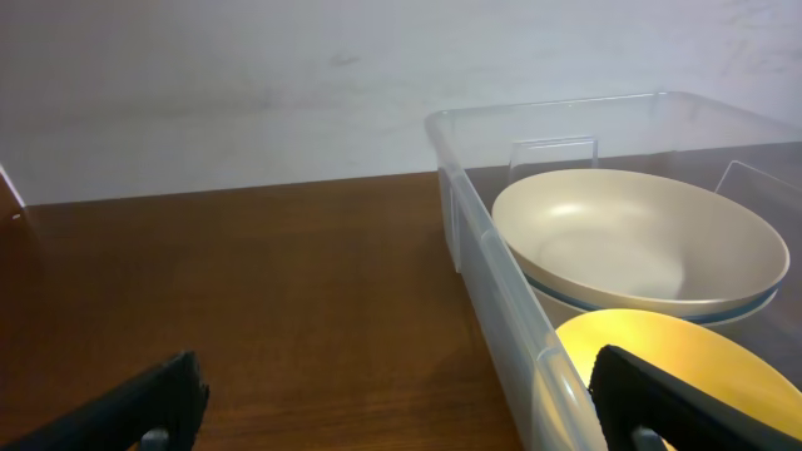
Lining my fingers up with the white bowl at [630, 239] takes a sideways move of 21.6 cm to the right.
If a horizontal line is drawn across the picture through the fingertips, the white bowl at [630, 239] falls above it.
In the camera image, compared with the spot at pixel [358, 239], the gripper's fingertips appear lower.
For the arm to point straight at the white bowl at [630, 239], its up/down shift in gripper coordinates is 10.7 cm down.
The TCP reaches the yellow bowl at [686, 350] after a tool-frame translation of 16.4 cm to the right, 9.4 cm down and 10.7 cm forward.
